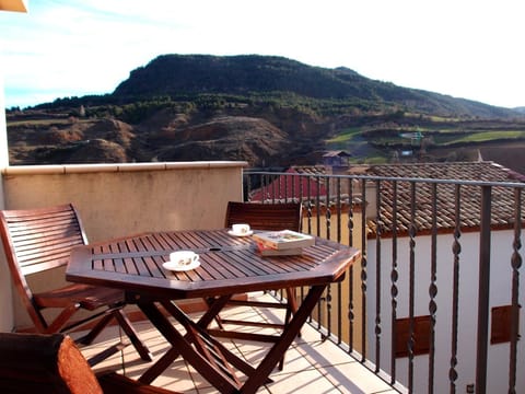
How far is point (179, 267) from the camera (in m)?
1.70
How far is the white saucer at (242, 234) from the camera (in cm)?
243.6
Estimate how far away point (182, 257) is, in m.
1.74
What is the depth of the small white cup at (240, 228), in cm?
243.9
